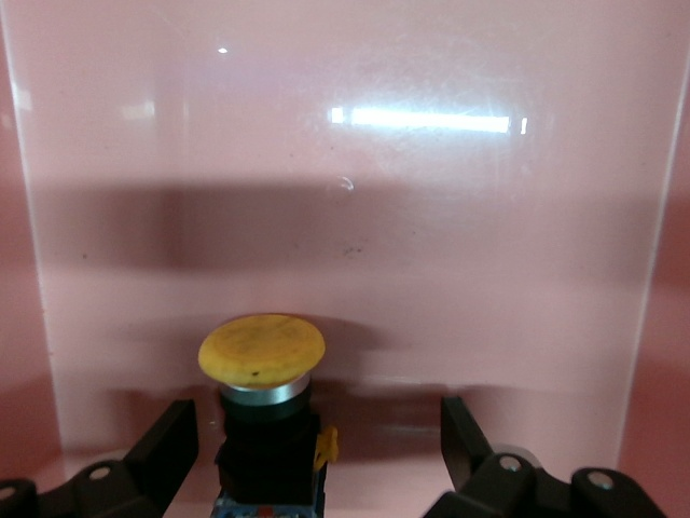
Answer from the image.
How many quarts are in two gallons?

There are eight quarts in two gallons.

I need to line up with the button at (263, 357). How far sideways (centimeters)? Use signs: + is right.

-1.6

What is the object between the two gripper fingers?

It is a push button switch with a rounded cap.

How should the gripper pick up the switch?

Gently, by the sides of its body.

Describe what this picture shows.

A push button switch with a yellow mushroom-shaped cap and a black body sits in a shiny pinkish bin, with black gripper fingers at the bottom left and bottom right.

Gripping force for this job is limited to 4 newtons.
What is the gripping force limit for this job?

The gripping force limit is 4 newtons.

